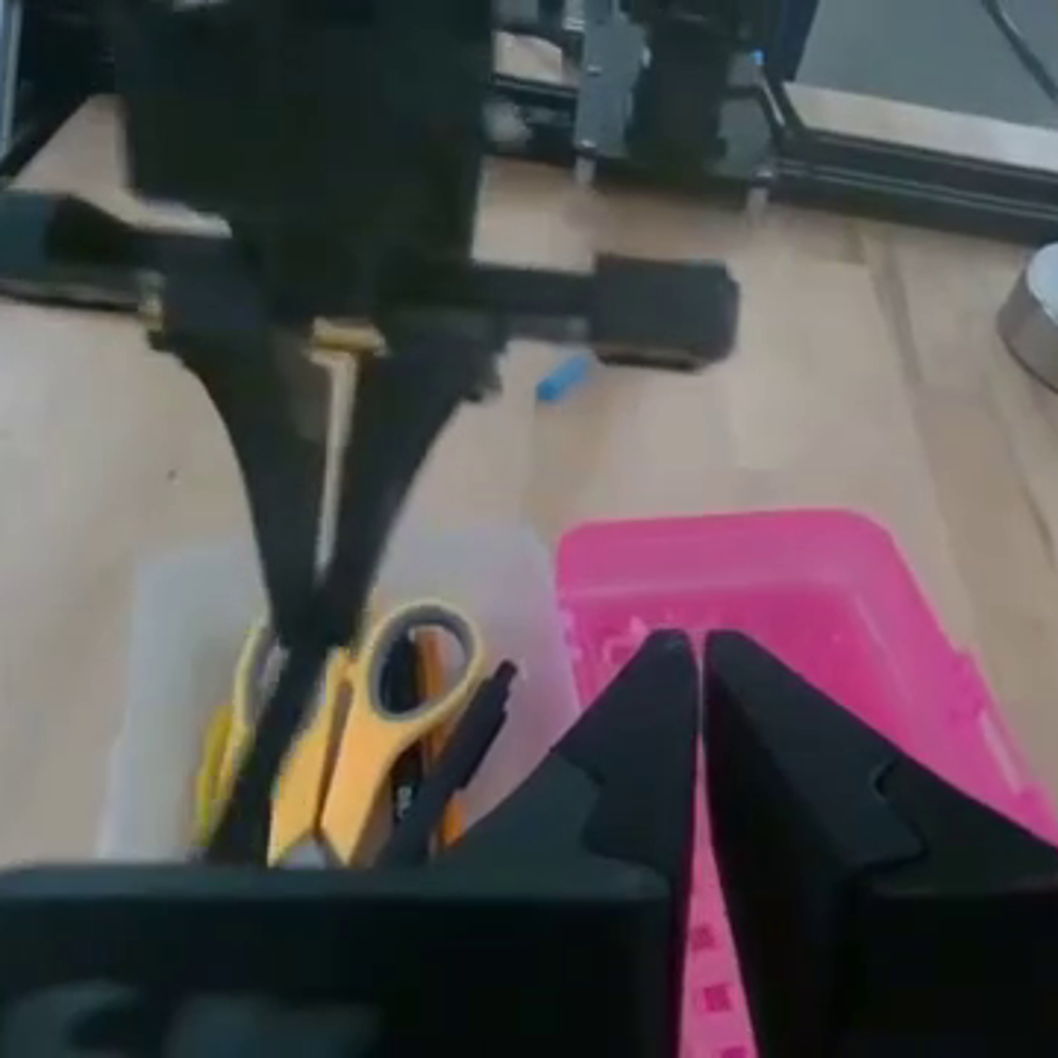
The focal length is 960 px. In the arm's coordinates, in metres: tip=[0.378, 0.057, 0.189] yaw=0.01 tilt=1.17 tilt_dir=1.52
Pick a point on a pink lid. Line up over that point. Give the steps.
Pink lid: at (800, 636)
Spot straight below the gripper: below the picture
Offset right in the picture ≈ 0.090 m
Offset up in the picture ≈ 0.169 m
Picture right, in the arm's axes = (cos(yaw), sin(yaw)) = (cos(0.01), sin(0.01)) = (1.000, 0.010)
Picture up, in the arm's axes = (-sin(yaw), cos(yaw)) = (-0.010, 1.000)
Move = offset right × picture right + offset up × picture up = 0.090 × (1.000, 0.010) + 0.169 × (-0.010, 1.000) = (0.088, 0.170) m
Target = tip + move = (0.378, 0.057) + (0.088, 0.170) = (0.466, 0.227) m
Length of the move = √(0.088² + 0.170²) = 0.191 m
Lined up before the move (within 0.02 m)? 0.191 ≥ 0.02, so no
